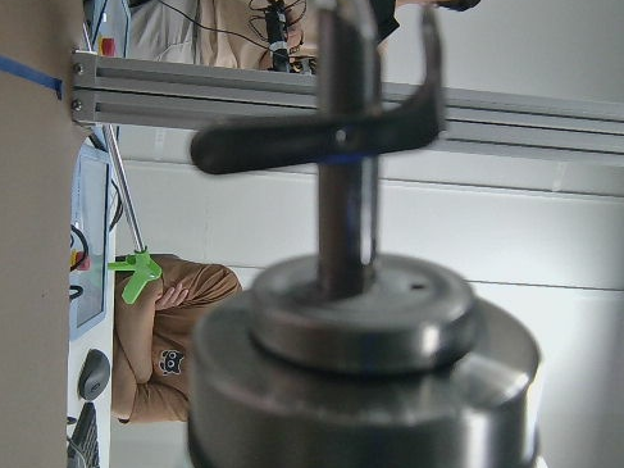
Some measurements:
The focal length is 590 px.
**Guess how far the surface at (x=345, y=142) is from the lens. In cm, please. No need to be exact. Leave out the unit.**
14

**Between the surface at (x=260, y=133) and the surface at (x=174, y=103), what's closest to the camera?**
surface at (x=260, y=133)

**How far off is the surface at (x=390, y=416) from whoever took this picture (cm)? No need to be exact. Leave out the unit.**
16

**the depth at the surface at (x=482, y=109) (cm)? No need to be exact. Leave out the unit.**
58

